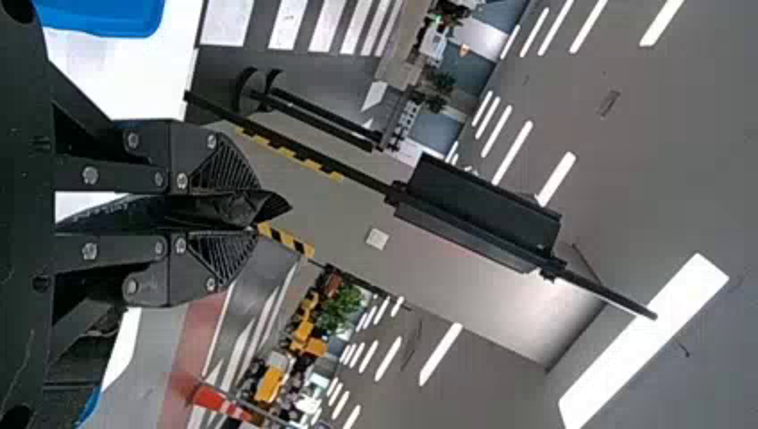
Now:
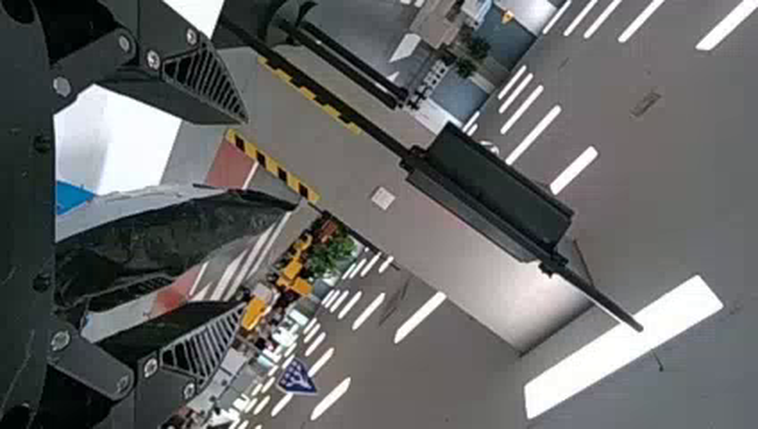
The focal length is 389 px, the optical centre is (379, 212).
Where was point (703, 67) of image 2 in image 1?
[651, 61]
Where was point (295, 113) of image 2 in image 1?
[278, 173]
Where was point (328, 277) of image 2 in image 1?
[341, 332]
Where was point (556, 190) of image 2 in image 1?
[543, 200]
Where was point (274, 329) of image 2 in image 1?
[296, 397]
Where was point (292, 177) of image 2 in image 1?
[285, 235]
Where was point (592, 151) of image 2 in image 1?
[570, 156]
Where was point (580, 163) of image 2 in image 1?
[561, 170]
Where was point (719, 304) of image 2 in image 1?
[725, 277]
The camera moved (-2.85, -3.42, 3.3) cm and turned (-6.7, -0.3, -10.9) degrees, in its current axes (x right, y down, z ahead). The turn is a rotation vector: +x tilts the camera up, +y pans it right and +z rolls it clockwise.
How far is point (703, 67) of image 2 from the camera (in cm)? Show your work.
In image 1: (651, 61)
Lens distortion: small
With the camera's turn undone = (651, 61) rotated by (6.7, 0.3, 10.9) degrees = (696, 64)
Parallax in x = 696 - 703 = -7 px, too small to triangulate
Depth: about 302.0 cm
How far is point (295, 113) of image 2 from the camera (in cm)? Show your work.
In image 1: (278, 173)
Lens distortion: small
With the camera's turn undone = (278, 173) rotated by (6.7, 0.3, 10.9) degrees = (292, 108)
Parallax in y = 108 - 113 = -5 px, too small to triangulate
Depth: about 236.5 cm
